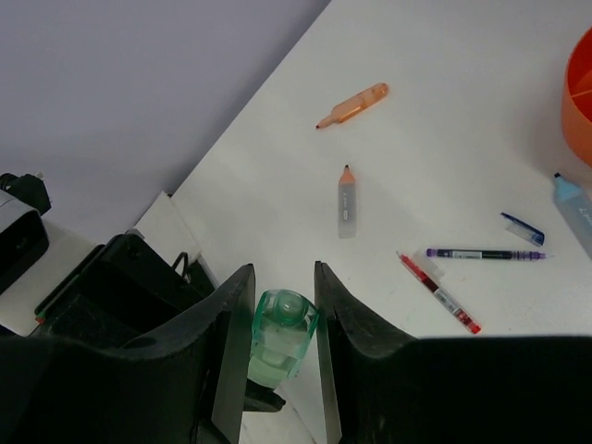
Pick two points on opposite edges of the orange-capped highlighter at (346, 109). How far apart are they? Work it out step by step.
True size ≈ 11.7 cm
Opposite edges: (316, 127), (387, 86)
Size in pixels = sqrt((387 - 316)^2 + (127 - 86)^2) = 82 px
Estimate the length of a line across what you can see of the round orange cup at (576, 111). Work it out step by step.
True size ≈ 10.1 cm
Opposite edges: (576, 45), (576, 154)
Size in pixels = 154 - 45 = 109 px
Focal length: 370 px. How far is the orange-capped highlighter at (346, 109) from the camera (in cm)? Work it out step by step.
Distance from the camera = focal length * true size / size in pixels = 370 * 11.7 / 82 = 52.8 cm
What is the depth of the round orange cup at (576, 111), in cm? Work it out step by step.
Distance from the camera = focal length * true size / size in pixels = 370 * 10.1 / 109 = 34.3 cm
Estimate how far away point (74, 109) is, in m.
0.536
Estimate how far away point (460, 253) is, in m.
0.400
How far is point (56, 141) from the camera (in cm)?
55.2
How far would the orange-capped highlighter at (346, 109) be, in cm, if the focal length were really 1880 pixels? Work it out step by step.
Distance from the camera = focal length * true size / size in pixels = 1880 * 11.7 / 82 = 268.2 cm
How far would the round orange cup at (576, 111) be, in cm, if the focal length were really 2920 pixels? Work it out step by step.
Distance from the camera = focal length * true size / size in pixels = 2920 * 10.1 / 109 = 270.6 cm
